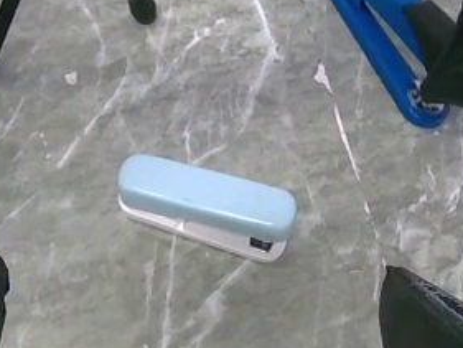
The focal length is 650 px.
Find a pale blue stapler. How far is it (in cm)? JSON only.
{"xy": [243, 216], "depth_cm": 35.8}
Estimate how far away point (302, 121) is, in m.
0.447
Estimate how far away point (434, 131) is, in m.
0.458
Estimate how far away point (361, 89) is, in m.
0.465
